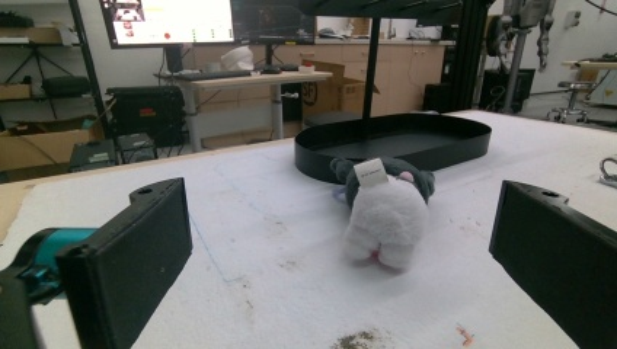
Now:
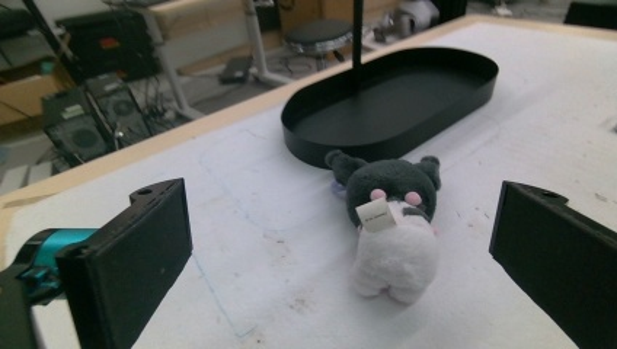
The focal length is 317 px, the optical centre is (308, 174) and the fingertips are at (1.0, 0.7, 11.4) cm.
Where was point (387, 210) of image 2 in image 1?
[382, 168]
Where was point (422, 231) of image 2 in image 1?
[412, 191]
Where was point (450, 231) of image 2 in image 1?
[441, 230]
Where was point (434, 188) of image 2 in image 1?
[428, 189]
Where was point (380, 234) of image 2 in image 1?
[373, 188]
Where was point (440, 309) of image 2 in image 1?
[428, 280]
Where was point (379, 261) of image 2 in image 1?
[371, 209]
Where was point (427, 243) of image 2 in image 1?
[416, 198]
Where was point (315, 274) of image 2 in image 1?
[308, 246]
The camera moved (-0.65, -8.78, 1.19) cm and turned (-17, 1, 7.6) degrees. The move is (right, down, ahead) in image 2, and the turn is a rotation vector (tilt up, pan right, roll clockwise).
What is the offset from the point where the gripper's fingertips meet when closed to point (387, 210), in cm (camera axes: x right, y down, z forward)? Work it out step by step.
Match in image 1: (382, 168)
Lens distortion: small
Corrected for the turn = (382, 168) rotated by (17, -1, -7.6) degrees = (372, 61)
Shift in y = 61 - 210 = -149 px
Pixels from centre = 61 - 174 = -113 px
Depth = (focal length · move down - pixels from centre · move ahead) / shift = (317 · (-8.78) - (-113) · 1.19) / (-149) = (-2783.26 - (-134.47)) / (-149) = -2648.79 / (-149) = 17.8 cm
Right of the camera = (x - centre x) · depth / focal length = (387 - 308) · 17.8 / 317 = 4.4 cm
Down from the camera = (y - centre y) · depth / focal length = (210 - 174) · 17.8 / 317 = 2.0 cm
Offset = (right, down, depth) - fingertips = (4.4, 2.0, 17.8) - (1.0, 0.7, 11.4) = (3.4, 1.3, 6.4) cm
Between the fingers? no
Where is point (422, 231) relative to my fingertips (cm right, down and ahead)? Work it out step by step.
Match in image 1: (412, 191)
Lens distortion: small
Corrected for the turn = (412, 191) rotated by (17, -1, -7.6) degrees = (404, 82)
Shift in y = 82 - 231 = -149 px
Pixels from centre = 82 - 174 = -92 px
Depth = (focal length · move down - pixels from centre · move ahead) / shift = (317 · (-8.78) - (-92) · 1.19) / (-149) = (-2783.26 - (-109.48)) / (-149) = -2673.78 / (-149) = 17.9 cm
Right of the camera = (x - centre x) · depth / focal length = (422 - 308) · 17.9 / 317 = 6.4 cm
Down from the camera = (y - centre y) · depth / focal length = (231 - 174) · 17.9 / 317 = 3.2 cm
Offset = (right, down, depth) - fingertips = (6.4, 3.2, 17.9) - (1.0, 0.7, 11.4) = (5.4, 2.5, 6.5) cm
Between the fingers? no
